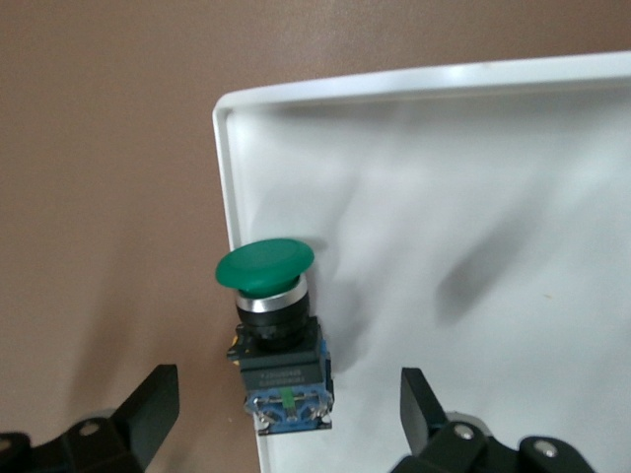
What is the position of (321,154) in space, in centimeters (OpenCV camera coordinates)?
(0.2, -4.4, 20.1)

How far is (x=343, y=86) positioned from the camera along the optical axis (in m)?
0.124

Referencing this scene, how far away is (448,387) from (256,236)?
0.491ft

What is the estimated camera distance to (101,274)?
264 mm

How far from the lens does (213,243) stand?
9.76 inches

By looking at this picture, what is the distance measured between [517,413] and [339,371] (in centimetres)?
11.2

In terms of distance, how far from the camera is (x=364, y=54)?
203 mm

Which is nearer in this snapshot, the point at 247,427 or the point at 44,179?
the point at 44,179

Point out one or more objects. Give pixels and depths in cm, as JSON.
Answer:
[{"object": "button", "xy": [275, 329], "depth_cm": 17.2}]

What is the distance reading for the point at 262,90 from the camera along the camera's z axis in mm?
165

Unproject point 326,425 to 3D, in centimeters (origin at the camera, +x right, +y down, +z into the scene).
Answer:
(0.5, 9.7, 19.6)

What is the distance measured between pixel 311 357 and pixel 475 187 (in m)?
0.118

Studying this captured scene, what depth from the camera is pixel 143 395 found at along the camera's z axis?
0.409ft

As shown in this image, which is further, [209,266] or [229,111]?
[209,266]

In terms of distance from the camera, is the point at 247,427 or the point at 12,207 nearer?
the point at 12,207

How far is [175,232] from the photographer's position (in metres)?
0.248

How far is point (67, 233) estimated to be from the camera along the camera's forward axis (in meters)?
0.257

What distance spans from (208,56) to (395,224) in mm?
140
